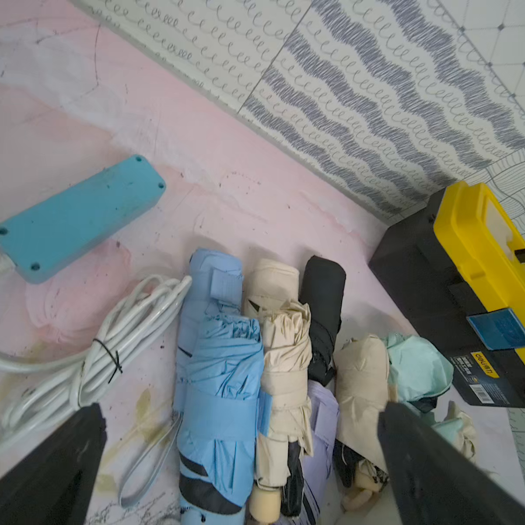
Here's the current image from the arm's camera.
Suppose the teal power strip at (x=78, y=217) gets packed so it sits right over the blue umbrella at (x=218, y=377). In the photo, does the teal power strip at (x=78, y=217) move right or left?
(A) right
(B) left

A

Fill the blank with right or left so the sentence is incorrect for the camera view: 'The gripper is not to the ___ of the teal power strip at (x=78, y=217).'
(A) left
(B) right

B

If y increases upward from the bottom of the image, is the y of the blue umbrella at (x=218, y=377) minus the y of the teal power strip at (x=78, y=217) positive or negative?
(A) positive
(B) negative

B

